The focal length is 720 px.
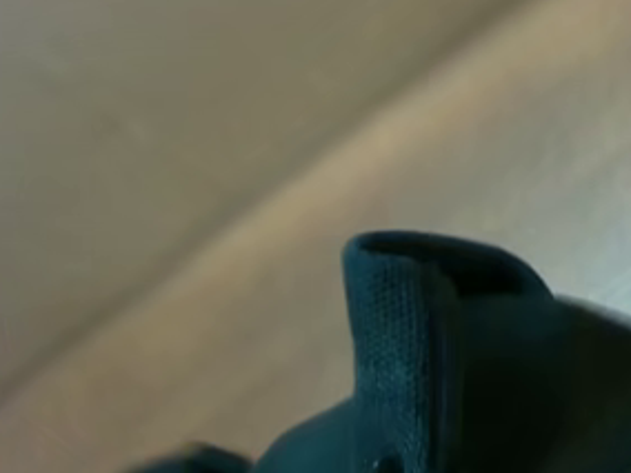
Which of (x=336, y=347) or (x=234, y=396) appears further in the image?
(x=234, y=396)

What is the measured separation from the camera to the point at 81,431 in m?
0.72

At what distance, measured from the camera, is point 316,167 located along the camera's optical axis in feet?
2.16

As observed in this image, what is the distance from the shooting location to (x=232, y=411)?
0.62m

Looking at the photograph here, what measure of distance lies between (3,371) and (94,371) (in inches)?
4.20

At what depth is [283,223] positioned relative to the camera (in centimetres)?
65.9

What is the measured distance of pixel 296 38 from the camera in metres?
0.58

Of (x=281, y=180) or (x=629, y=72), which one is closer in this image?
(x=629, y=72)

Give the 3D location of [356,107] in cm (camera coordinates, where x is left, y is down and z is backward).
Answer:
(-3.9, -11.5, -64.5)

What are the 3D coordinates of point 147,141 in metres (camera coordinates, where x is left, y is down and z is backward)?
(0.132, -0.077, -0.609)

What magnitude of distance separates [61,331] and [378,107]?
1.270ft

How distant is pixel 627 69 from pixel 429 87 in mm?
169

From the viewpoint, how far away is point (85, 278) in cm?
70.9

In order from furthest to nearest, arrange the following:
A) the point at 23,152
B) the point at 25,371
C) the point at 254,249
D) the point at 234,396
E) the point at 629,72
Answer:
1. the point at 25,371
2. the point at 254,249
3. the point at 234,396
4. the point at 23,152
5. the point at 629,72

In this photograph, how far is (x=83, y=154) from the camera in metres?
0.60

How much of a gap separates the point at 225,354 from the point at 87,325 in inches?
7.29

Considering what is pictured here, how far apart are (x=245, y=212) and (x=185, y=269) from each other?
0.268 feet

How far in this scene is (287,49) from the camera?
1.914 feet

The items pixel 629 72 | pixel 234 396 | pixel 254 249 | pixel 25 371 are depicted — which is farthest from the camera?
pixel 25 371

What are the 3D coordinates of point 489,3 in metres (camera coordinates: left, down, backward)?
(-0.150, -0.200, -0.601)

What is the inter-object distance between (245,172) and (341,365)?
0.20 metres

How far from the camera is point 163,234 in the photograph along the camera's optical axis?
0.70 m
